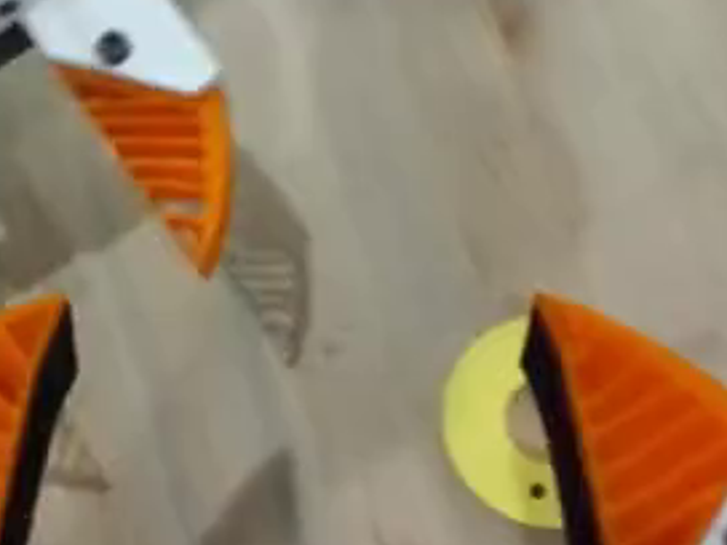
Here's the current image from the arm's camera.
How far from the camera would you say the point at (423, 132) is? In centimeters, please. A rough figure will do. Roughly 47 centimeters.
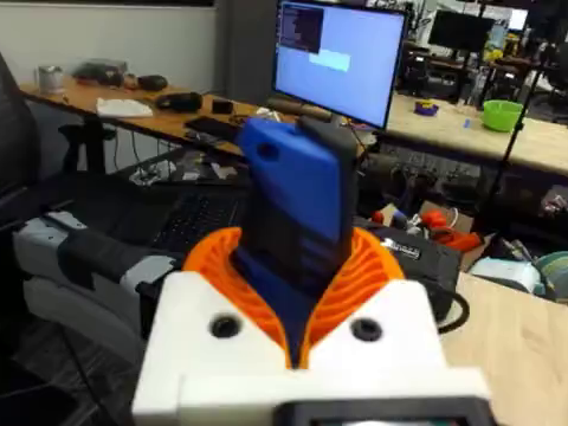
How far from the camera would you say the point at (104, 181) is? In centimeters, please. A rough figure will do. Roughly 186 centimeters.
